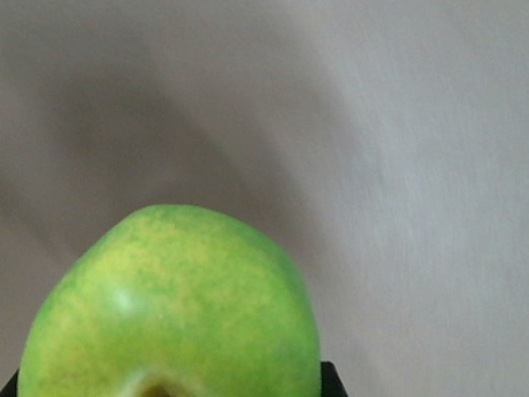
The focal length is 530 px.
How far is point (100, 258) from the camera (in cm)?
12.5
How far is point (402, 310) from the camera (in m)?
0.218
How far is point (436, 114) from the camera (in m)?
0.205
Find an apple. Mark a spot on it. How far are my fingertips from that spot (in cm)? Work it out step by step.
Where the fingertips would meet: pixel (177, 380), depth ≈ 16.4 cm
Apple: pixel (171, 366), depth ≈ 11.2 cm
Ahead = object depth - fingertip depth = 11.2 - 16.4 = -5.2 cm
Right of the fingertips ≈ 0.2 cm
Down from the fingertips ≈ -2.2 cm
Total distance = √(ahead² + right² + down²) = √((-5.2)² + 0.2² + (-2.2)²) = 5.6 cm
